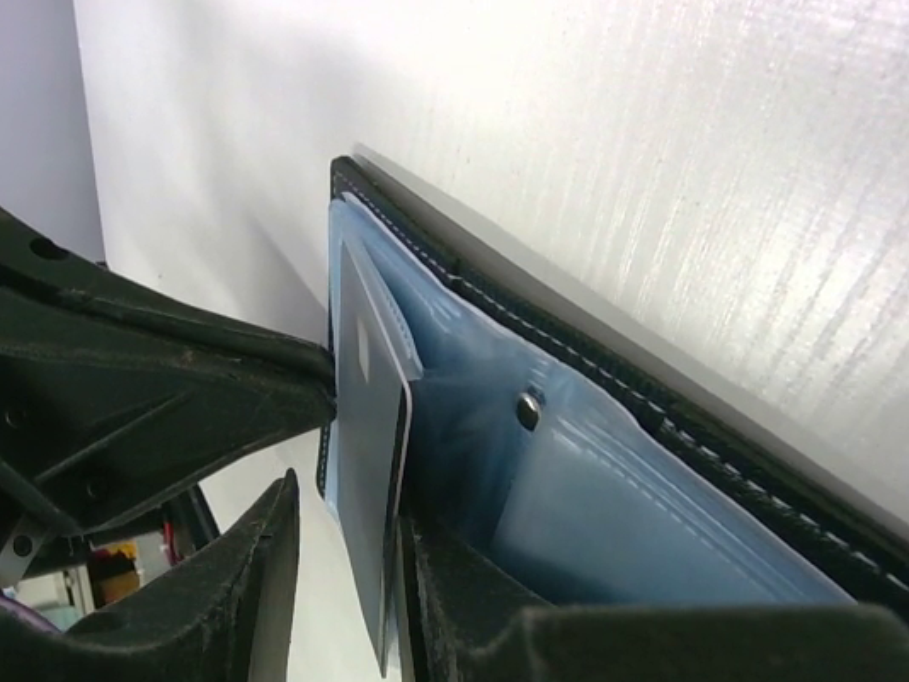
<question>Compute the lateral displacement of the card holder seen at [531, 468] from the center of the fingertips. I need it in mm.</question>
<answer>right: 30 millimeters</answer>
